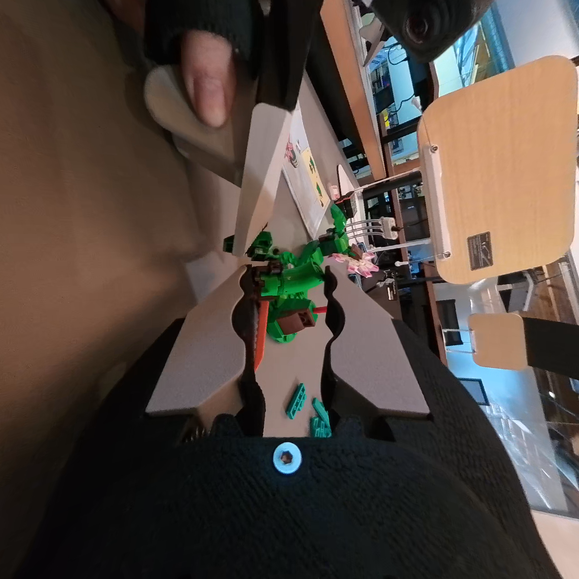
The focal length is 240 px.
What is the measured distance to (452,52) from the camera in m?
3.817

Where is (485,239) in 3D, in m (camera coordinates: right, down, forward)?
(0.378, -0.096, 0.468)

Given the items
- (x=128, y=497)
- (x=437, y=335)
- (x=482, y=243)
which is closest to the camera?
(x=128, y=497)

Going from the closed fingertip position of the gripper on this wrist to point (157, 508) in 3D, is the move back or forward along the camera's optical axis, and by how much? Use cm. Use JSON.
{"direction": "back", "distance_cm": 11.0}

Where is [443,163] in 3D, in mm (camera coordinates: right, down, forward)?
(275, -225, 433)

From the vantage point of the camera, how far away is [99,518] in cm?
4.3

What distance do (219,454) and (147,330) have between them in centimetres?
7.7

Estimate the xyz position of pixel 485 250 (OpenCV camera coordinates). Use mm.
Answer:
(382, -77, 473)

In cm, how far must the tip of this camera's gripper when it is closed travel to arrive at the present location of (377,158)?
59.8

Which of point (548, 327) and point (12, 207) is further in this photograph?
point (548, 327)

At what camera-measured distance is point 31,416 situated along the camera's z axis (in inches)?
2.88

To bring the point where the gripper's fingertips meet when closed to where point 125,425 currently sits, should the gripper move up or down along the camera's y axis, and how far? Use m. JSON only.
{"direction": "down", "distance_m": 0.047}

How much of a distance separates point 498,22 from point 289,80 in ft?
19.486

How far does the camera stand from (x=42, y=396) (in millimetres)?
76

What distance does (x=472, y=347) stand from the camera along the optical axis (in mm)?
1438

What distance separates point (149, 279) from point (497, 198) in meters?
0.576

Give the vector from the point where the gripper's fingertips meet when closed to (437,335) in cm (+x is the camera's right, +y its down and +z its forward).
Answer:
(91.5, 30.0, 135.2)

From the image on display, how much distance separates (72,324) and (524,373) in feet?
14.427

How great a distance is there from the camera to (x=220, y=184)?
0.166m

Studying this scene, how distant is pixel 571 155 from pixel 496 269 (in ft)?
0.690

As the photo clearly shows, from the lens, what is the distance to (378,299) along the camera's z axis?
0.614 meters

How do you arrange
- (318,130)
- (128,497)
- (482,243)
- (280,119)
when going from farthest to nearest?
1. (482,243)
2. (318,130)
3. (280,119)
4. (128,497)

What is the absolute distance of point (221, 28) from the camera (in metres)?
0.079

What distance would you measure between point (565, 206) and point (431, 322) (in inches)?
49.64

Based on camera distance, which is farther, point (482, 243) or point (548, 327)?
point (548, 327)

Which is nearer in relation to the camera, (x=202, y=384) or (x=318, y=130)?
(x=202, y=384)

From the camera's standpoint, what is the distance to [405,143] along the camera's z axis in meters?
3.822
